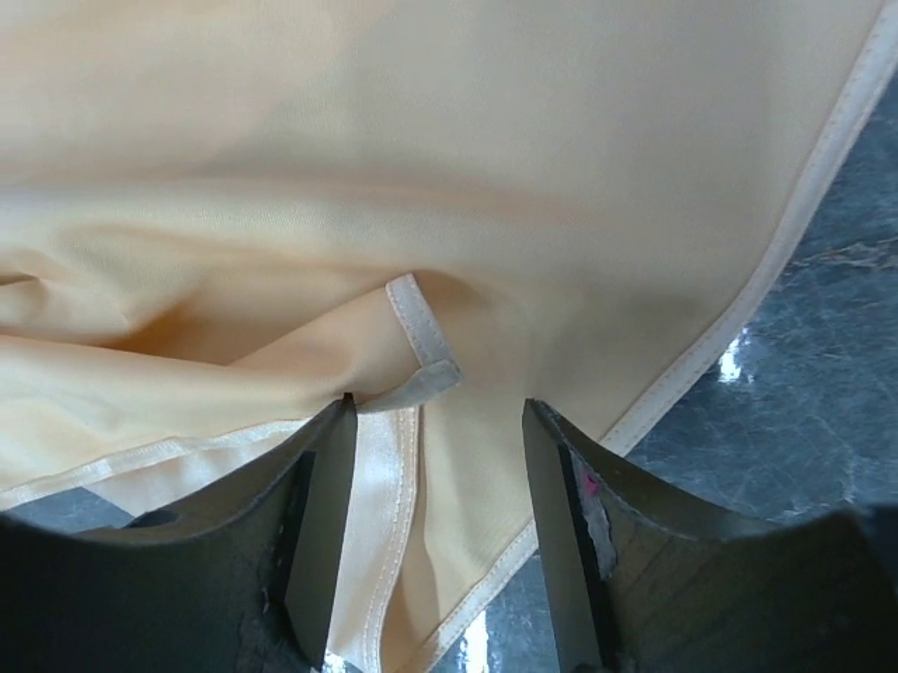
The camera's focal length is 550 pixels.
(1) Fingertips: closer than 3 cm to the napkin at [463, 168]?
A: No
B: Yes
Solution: A
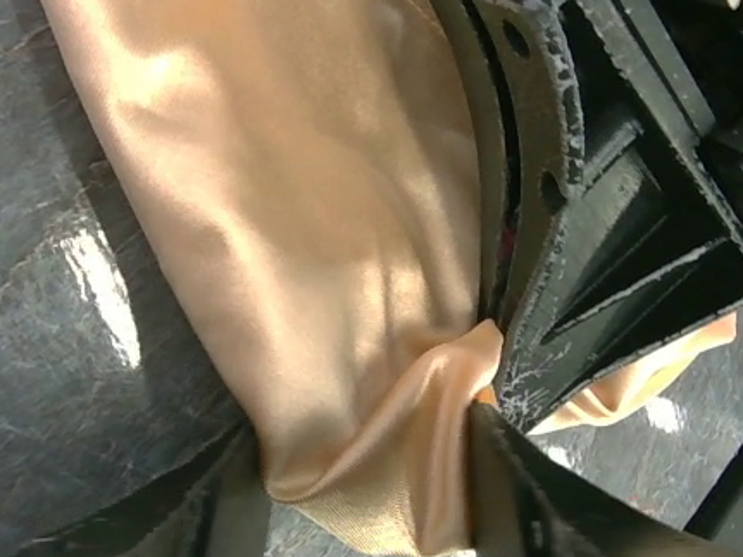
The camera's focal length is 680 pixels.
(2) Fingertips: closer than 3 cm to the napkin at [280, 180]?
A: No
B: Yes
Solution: A
